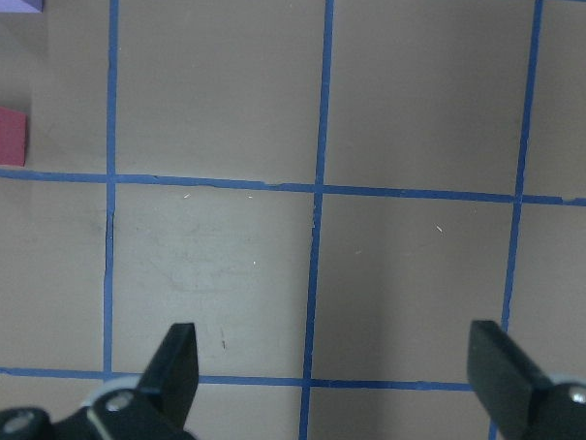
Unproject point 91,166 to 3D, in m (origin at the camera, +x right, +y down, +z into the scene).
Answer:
(-0.232, -0.062, 0.524)

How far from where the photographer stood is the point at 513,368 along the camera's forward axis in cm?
11.2

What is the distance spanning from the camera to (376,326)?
0.551 m

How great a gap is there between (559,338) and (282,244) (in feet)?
1.200

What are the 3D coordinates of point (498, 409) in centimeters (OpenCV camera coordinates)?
(5.5, 5.1, 12.1)

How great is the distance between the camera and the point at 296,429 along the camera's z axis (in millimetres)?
562

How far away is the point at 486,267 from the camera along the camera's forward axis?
547 millimetres

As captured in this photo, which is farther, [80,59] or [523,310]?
[523,310]

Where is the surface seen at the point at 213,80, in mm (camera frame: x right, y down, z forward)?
(-90, -158, 518)

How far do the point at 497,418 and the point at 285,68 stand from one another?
0.461 m

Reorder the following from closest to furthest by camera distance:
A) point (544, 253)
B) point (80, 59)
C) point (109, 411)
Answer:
point (109, 411) → point (80, 59) → point (544, 253)

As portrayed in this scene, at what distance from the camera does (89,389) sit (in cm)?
55.0

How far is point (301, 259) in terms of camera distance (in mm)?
540

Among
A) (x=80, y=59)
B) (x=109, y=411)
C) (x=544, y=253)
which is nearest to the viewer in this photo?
(x=109, y=411)

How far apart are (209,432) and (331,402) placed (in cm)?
15.5

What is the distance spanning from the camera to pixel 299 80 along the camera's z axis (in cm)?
52.0

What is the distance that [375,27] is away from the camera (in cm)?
51.6

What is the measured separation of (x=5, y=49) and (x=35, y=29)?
0.135 ft

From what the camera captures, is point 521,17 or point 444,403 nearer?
point 521,17

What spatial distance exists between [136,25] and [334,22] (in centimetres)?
22.3

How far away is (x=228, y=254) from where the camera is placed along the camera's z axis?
1.765 ft

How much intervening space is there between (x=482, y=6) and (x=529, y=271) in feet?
1.045
